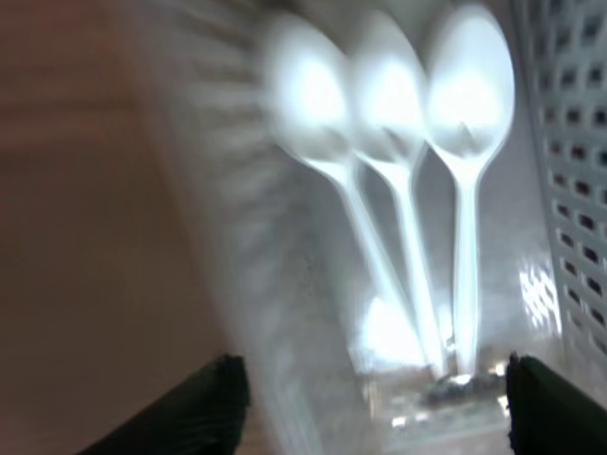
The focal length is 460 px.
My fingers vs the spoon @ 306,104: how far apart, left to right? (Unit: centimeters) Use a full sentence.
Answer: Relative to the jaws, the side-to-side position of the spoon @ 306,104 is 2.4 centimeters left.
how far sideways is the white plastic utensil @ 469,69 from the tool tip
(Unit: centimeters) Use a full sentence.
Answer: Laterally, the white plastic utensil @ 469,69 lies away from the gripper tips by 3.7 centimeters right.
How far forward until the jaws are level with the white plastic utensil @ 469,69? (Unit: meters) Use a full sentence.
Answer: The forward offset of the white plastic utensil @ 469,69 from the gripper's fingertips along the tool axis is 0.108 meters.
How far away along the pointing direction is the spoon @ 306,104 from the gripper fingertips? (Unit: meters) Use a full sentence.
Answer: Only counting the approach direction, the spoon @ 306,104 is forward of the fingertip plane by 0.102 meters.
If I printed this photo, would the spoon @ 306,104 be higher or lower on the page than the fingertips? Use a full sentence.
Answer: The spoon @ 306,104 is higher in the photo.
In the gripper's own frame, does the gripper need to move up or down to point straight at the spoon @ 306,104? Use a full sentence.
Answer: In the tool frame, pointing straight at the spoon @ 306,104 requires the gripper to move up.
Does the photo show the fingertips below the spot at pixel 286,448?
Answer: No.
